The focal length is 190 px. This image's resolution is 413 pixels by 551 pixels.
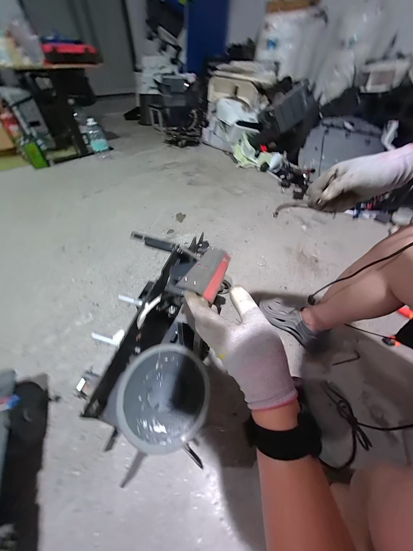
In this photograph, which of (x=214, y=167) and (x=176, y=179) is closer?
(x=176, y=179)

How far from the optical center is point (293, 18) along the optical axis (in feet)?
4.897

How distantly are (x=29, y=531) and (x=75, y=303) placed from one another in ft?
2.111

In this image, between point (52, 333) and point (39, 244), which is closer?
point (52, 333)

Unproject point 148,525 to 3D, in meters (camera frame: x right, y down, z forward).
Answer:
(-0.141, 0.603, 0.455)

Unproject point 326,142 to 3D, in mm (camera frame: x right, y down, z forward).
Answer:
(897, -988, 1407)

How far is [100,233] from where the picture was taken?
1161 millimetres

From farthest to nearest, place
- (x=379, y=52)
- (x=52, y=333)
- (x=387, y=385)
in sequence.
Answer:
(x=379, y=52)
(x=52, y=333)
(x=387, y=385)

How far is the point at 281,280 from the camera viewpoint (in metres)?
0.952

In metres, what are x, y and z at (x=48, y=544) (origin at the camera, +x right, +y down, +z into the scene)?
(-0.364, 0.620, 0.436)

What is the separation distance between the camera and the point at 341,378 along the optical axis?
66.6 cm

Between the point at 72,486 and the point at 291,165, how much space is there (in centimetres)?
201.7

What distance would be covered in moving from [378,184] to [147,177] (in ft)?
5.288

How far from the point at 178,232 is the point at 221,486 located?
111.0 centimetres

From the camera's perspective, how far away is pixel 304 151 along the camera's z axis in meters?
1.447

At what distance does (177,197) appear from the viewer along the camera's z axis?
1.454 metres

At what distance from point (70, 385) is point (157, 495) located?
41.8 cm

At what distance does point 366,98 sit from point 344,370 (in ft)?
5.983

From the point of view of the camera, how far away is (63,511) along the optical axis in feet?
1.533

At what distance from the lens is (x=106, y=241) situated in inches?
44.31

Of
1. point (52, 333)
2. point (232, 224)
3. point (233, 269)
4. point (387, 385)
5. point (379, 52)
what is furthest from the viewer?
point (379, 52)

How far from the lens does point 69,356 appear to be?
703mm

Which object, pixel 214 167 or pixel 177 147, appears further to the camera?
pixel 177 147
